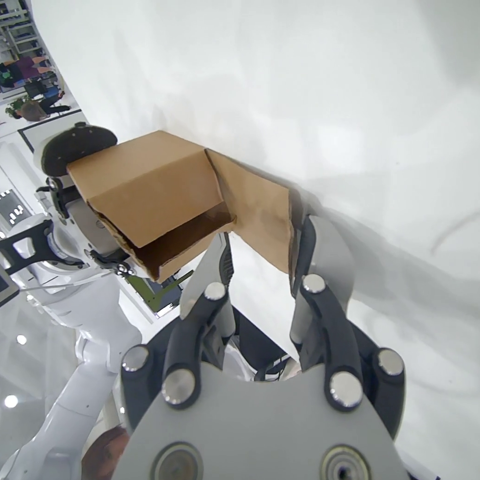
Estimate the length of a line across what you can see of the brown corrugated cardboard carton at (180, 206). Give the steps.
Physical size: about 10.0 cm
Endpoints: (175, 136), (185, 263)
Size in the image = sqrt((185 - 175)^2 + (263 - 136)^2) = 127 px
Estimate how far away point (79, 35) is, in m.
0.218
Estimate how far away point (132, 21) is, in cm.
13.3
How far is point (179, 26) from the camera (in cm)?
10.5
